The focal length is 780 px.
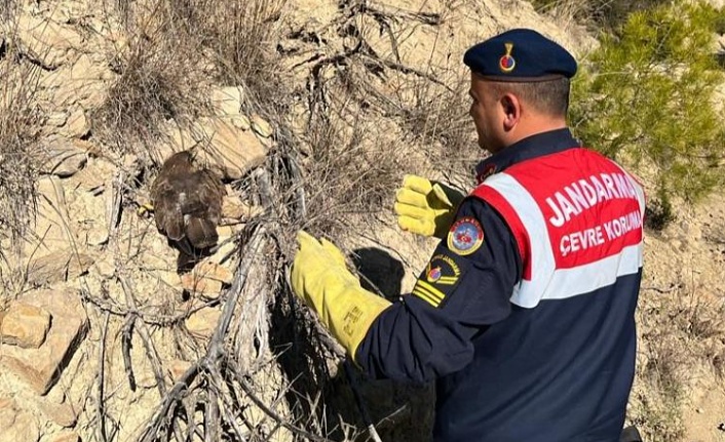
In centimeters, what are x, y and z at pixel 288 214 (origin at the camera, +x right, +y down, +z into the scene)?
(-28, -2, 293)

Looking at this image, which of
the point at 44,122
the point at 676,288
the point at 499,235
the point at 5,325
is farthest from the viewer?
the point at 676,288

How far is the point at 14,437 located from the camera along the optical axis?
2330mm

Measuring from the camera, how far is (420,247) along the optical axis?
3.41 metres

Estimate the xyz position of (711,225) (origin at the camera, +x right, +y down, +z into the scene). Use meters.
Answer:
(2.04, 0.02, 4.55)

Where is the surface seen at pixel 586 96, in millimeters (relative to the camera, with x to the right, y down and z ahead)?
(1190, -659, 4125)

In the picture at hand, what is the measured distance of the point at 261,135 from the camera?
3.21 metres

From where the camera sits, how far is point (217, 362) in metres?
2.56

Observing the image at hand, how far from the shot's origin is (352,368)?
2871mm

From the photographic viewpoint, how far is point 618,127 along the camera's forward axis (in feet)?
13.3

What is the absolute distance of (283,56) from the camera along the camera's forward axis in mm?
3682

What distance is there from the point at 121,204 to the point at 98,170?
0.16 metres

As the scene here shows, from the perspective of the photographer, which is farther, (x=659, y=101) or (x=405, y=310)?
(x=659, y=101)

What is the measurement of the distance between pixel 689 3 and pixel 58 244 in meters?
3.63

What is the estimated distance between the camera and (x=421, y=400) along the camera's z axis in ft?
10.2

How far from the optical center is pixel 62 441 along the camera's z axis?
240cm

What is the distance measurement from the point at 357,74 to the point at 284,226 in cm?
124

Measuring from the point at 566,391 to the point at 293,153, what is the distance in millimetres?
1707

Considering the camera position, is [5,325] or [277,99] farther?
[277,99]

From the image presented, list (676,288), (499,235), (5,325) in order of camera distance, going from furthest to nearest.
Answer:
1. (676,288)
2. (5,325)
3. (499,235)

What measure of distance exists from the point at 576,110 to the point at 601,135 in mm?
193

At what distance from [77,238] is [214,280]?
1.59 feet

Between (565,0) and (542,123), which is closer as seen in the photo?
(542,123)
